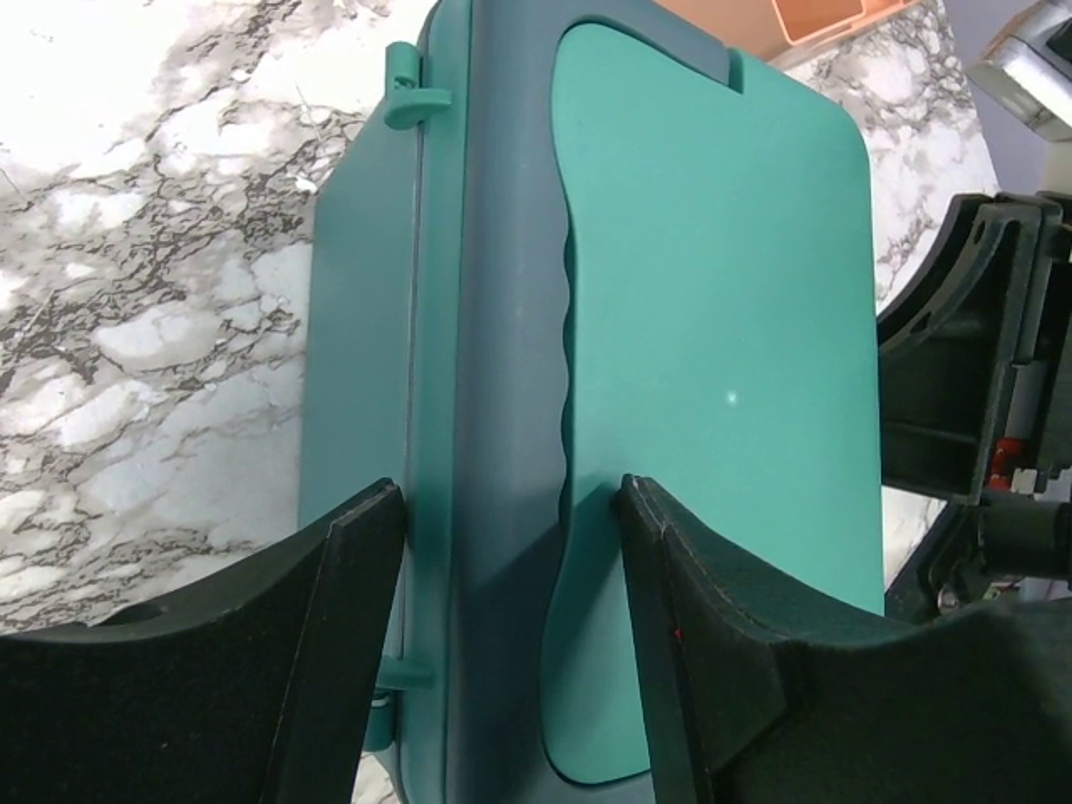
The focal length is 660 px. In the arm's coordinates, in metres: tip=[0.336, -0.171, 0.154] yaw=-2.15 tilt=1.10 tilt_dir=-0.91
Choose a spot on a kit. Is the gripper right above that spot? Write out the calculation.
Kit: pixel (721, 302)
Going straight down, the gripper lands at: (510, 492)
Offset right in the picture ≈ 0.056 m
Offset up in the picture ≈ 0.048 m
Picture right, in the arm's axes = (cos(yaw), sin(yaw)) = (cos(-2.15), sin(-2.15)) = (-0.547, -0.837)
Picture up, in the arm's axes = (-sin(yaw), cos(yaw)) = (0.837, -0.547)
Move = offset right × picture right + offset up × picture up = 0.056 × (-0.547, -0.837) + 0.048 × (0.837, -0.547) = (0.010, -0.073) m
Goal = tip + move = (0.336, -0.171) + (0.010, -0.073) = (0.346, -0.244) m
Distance to move = √(0.010² + (-0.073)²) = 0.074 m
Lined up (within 0.02 m)? 0.074 ≥ 0.02, so no
